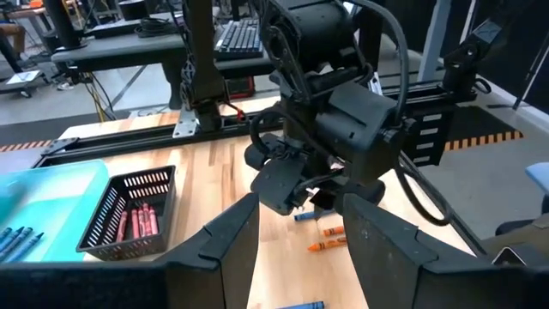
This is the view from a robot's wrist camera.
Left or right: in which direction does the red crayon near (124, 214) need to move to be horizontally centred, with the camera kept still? right
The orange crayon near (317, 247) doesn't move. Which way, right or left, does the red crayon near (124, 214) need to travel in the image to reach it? right
